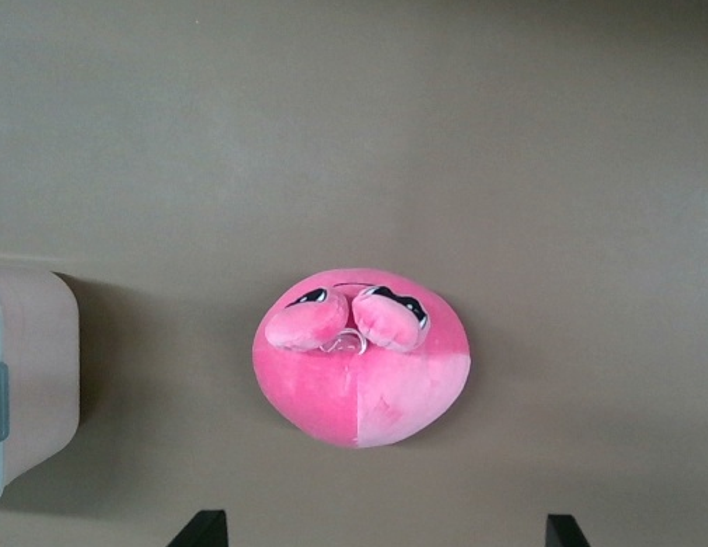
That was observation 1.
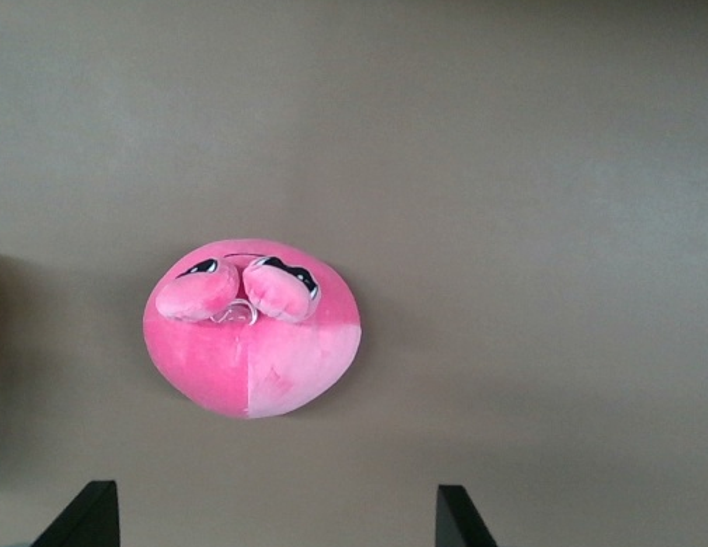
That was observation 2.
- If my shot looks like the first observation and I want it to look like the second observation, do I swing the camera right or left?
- Right
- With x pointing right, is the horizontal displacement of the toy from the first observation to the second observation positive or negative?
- Negative
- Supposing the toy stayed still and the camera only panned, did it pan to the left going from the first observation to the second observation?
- No
